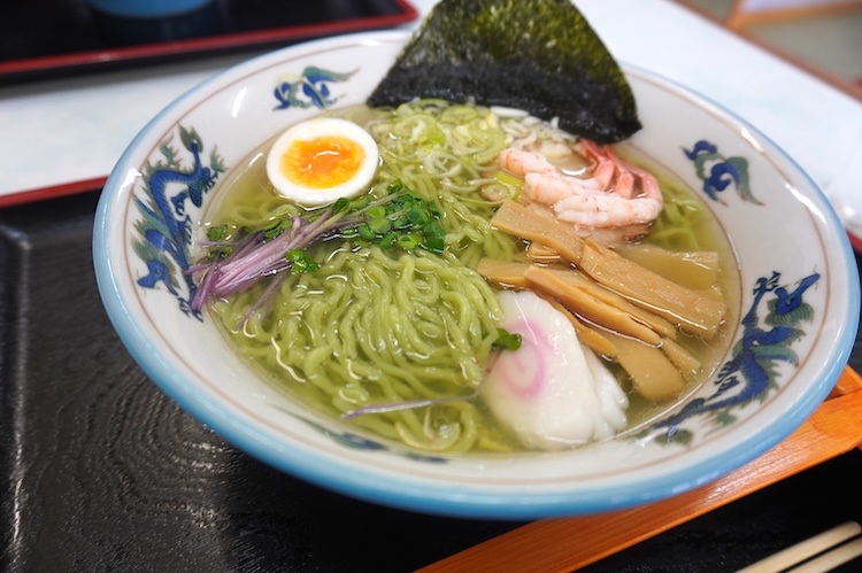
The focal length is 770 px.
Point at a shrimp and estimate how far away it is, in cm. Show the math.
Position in the image: (591, 192)
Endpoints: (499, 164), (663, 206)
Size in pixels = √((663 - 499)² + (206 - 164)²) = 169 px
True size ≈ 5.4 cm
Depth = focal length × true size / size in pixels = 770 × 5.4 / 169 = 24.6 cm
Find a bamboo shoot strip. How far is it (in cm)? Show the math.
Position in the image: (653, 291)
Endpoints: (582, 254), (720, 324)
Size in pixels = √((720 - 582)² + (324 - 254)²) = 155 px
True size ≈ 4.3 cm
Depth = focal length × true size / size in pixels = 770 × 4.3 / 155 = 21.4 cm
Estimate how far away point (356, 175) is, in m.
0.250
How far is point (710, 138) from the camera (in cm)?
24.7
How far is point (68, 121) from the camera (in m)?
0.304
